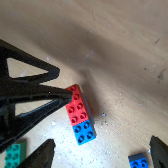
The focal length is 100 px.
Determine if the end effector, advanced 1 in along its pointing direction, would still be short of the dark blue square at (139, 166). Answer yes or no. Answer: yes
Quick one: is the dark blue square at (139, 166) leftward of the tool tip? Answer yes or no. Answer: no
